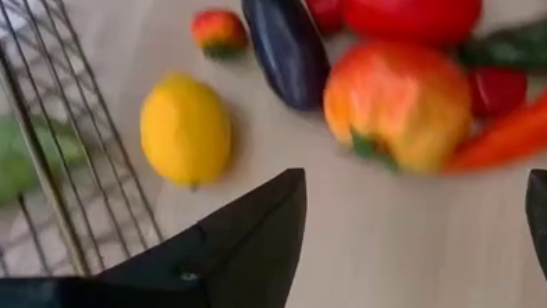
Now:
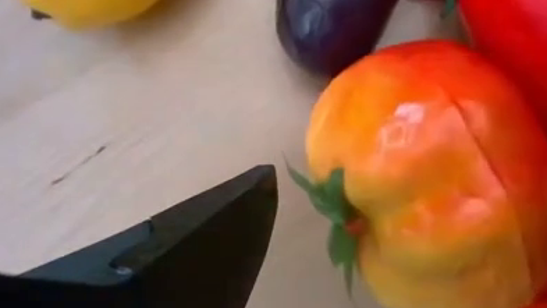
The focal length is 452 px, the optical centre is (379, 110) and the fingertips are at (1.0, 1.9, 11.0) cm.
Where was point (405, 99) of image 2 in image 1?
[349, 83]
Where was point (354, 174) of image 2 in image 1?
[358, 125]
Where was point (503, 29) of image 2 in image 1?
[370, 19]
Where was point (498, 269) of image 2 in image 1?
[436, 107]
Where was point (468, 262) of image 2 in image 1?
[421, 115]
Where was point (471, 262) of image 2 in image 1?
[422, 114]
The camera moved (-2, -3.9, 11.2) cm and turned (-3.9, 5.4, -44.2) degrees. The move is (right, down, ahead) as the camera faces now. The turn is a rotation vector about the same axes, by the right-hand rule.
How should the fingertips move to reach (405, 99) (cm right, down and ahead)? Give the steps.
In image 1: (349, 83)
Lens distortion: small
Without the rotation = (349, 83) rotated by (3.9, -5.4, 44.2) degrees = (349, 25)
Parallax in y = 25 - 99 = -74 px
Pixels from centre = 25 - 110 = -85 px
Depth = (focal length * move down - pixels from centre * move ahead) / parallax = (452 * (-3.9) - (-85) * 11.2) / (-74) = (-1762.8 - (-952)) / (-74) = -810.8 / (-74) = 11.0 cm
Right of the camera = (x - centre x) * depth / focal length = (405 - 379) * 11.0 / 452 = 0.6 cm
Down from the camera = (y - centre y) * depth / focal length = (99 - 110) * 11.0 / 452 = -0.3 cm
Offset = (right, down, depth) - fingertips = (0.6, -0.3, 11.0) - (1.0, 1.9, 11.0) = (-0.4, -2.2, 0.0) cm
Between the fingers? no
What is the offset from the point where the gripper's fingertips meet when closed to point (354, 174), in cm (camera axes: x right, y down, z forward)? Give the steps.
In image 1: (358, 125)
Lens distortion: small
Without the rotation = (358, 125) rotated by (3.9, -5.4, 44.2) degrees = (326, 62)
Parallax in y = 62 - 174 = -112 px
Pixels from centre = 62 - 110 = -48 px
Depth = (focal length * move down - pixels from centre * move ahead) / parallax = (452 * (-3.9) - (-48) * 11.2) / (-112) = (-1762.8 - (-537.6)) / (-112) = -1225.2 / (-112) = 10.9 cm
Right of the camera = (x - centre x) * depth / focal length = (354 - 379) * 10.9 / 452 = -0.6 cm
Down from the camera = (y - centre y) * depth / focal length = (174 - 110) * 10.9 / 452 = 1.5 cm
Offset = (right, down, depth) - fingertips = (-0.6, 1.5, 10.9) - (1.0, 1.9, 11.0) = (-1.6, -0.4, -0.1) cm
Between the fingers? yes
